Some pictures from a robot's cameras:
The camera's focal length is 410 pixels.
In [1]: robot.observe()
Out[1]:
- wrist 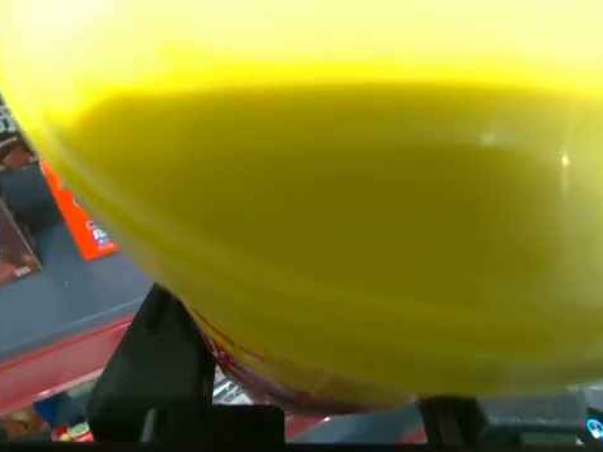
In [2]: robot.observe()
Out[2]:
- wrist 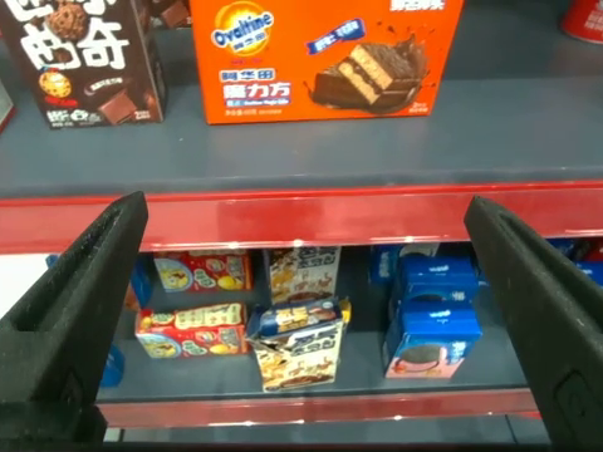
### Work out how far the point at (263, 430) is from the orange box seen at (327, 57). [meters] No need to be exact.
0.58

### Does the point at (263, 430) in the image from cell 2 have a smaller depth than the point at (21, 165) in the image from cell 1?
Nope

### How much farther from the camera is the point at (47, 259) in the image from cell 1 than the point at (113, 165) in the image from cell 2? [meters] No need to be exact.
0.07

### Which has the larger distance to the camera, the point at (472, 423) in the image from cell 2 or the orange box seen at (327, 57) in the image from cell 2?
point at (472, 423) in the image from cell 2

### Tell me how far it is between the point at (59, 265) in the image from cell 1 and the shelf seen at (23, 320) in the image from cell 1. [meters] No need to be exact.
0.06

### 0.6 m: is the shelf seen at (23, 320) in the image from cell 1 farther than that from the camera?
Nope

